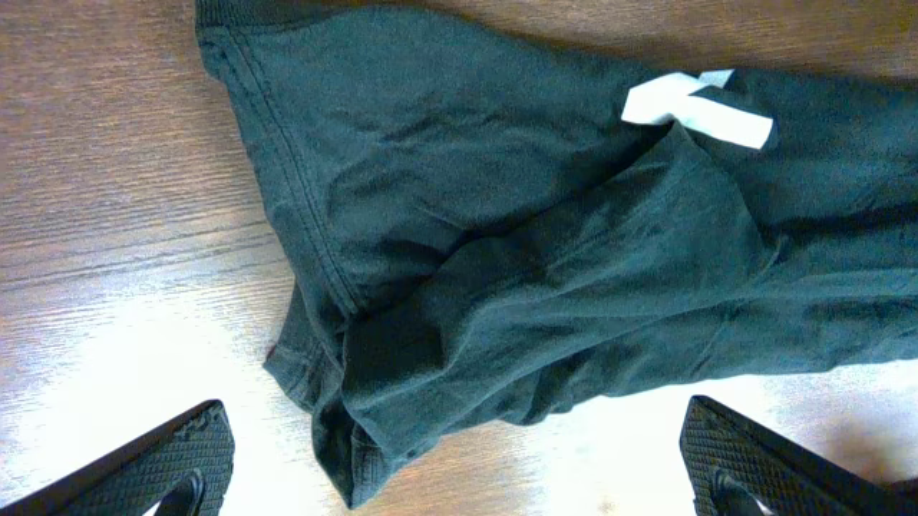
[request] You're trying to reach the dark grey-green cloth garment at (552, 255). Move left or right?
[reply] Confirmed: right.
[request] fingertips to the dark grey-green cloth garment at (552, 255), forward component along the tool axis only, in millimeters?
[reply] 119 millimeters along the approach axis.
